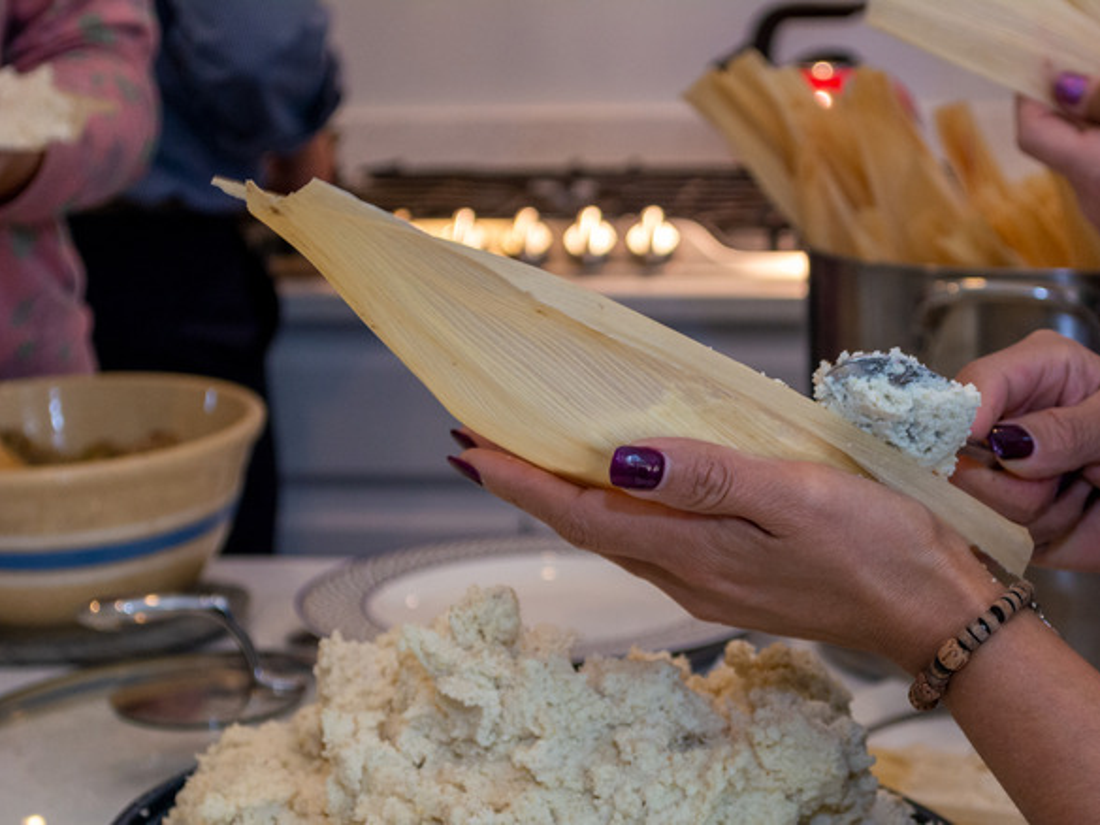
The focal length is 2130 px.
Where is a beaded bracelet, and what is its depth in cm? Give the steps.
Location: (967, 645)
Edges: (912, 705), (1029, 584)
Size in pixels = sqrt((1029 - 912)**2 + (705 - 584)**2) = 168 px
Real size ~ 5.8 cm
Depth = focal length * real size / size in pixels = 2130 * 5.8 / 168 = 73.5 cm
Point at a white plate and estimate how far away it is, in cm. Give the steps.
Location: (522, 569)
Edges: (307, 584), (741, 633)
Size in pixels = sqrt((741 - 307)**2 + (633 - 584)**2) = 437 px
Real size ~ 22.4 cm
Depth = focal length * real size / size in pixels = 2130 * 22.4 / 437 = 109.2 cm
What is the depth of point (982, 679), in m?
0.73
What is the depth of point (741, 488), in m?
0.71
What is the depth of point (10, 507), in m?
1.05
